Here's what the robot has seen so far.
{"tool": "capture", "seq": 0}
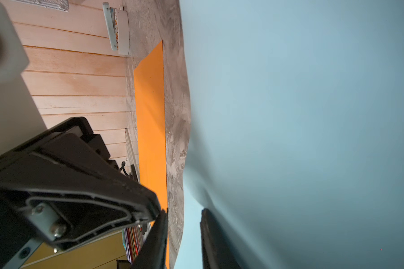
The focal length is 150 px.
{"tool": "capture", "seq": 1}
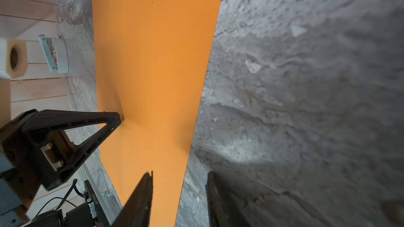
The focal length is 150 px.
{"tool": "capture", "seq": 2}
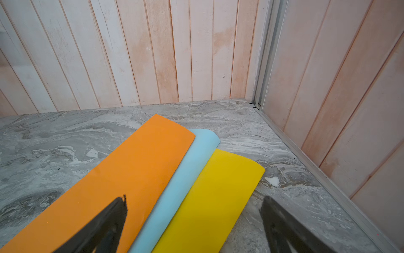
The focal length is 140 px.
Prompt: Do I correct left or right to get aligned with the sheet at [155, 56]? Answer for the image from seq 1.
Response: That's left.

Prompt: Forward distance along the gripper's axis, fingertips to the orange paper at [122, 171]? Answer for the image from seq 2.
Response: 10.2 cm in the pointing direction.

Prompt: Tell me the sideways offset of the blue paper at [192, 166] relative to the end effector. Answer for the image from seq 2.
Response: For the blue paper at [192, 166]: 0.5 cm left.

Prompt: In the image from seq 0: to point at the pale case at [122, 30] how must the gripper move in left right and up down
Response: Move 14.9 cm left and 13.0 cm up.

